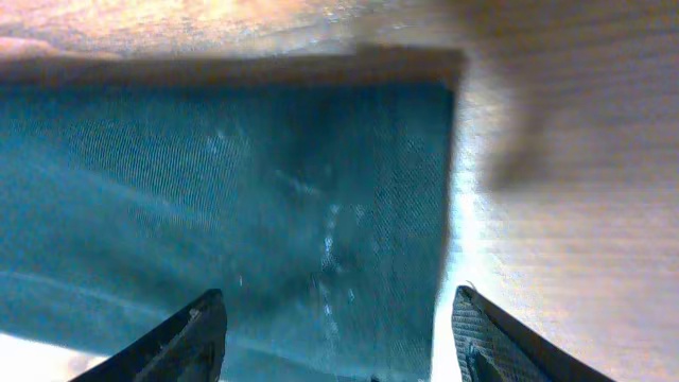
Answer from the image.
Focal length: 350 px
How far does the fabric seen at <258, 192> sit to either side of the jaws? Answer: About 31 millimeters left, I think.
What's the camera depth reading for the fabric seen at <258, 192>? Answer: I'd estimate 136 millimeters.
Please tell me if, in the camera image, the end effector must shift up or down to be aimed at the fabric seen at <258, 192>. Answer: Camera frame says up.
